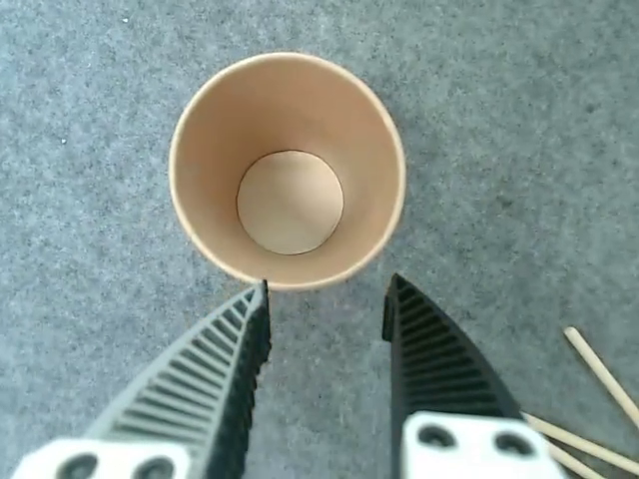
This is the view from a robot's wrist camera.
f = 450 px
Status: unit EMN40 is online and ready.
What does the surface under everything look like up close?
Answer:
It is grey and speckled, with a felt-like or carpet-like texture.
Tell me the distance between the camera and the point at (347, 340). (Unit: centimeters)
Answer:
22.3
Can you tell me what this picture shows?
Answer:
A robot gripper with ribbed dark fingers is over a speckled grey surface, near a tan cup seen from above and some thin pale wooden sticks at the lower right.
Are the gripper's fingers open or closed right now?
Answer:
They're open.
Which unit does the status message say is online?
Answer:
EMN40
